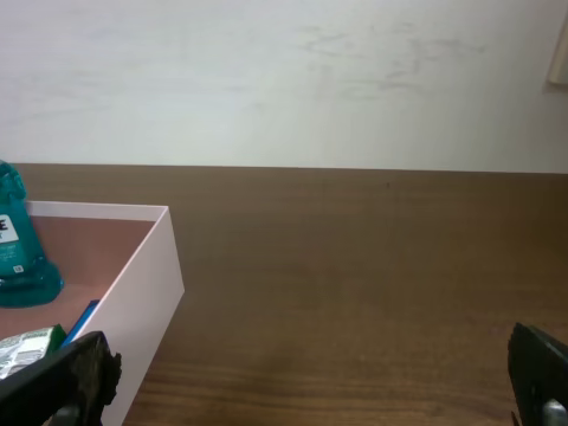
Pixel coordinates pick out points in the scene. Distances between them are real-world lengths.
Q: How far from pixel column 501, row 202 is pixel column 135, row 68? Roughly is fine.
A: 56 centimetres
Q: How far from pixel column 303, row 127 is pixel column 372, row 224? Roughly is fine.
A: 21 centimetres
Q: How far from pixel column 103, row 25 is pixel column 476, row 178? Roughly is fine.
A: 59 centimetres
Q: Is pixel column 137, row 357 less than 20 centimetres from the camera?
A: no
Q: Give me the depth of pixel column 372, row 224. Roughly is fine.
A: 47 centimetres
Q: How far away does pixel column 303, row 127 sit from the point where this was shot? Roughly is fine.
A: 60 centimetres
